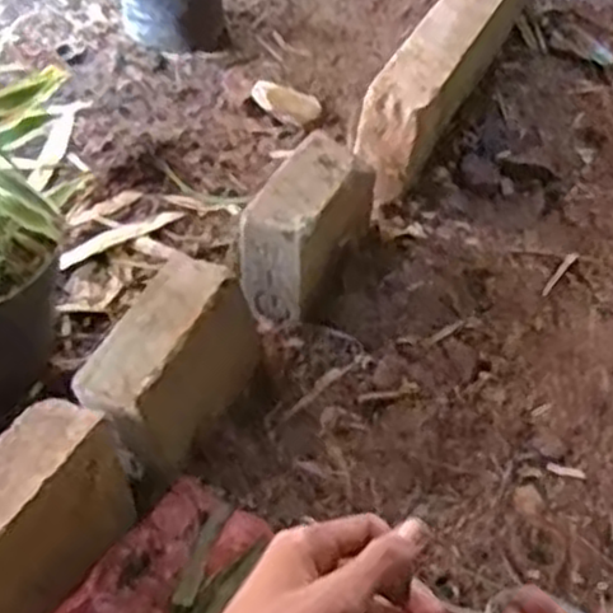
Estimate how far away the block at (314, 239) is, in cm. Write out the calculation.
Edges: (361, 159), (253, 315)
True size ~ 21.2 cm
Apparent size = sqrt((361 - 253)**2 + (315 - 159)**2) = 190 px
Focal length ~ 920 px
Distance from the camera = focal length * true size / apparent size = 920 * 21.2 / 190 = 102.7 cm
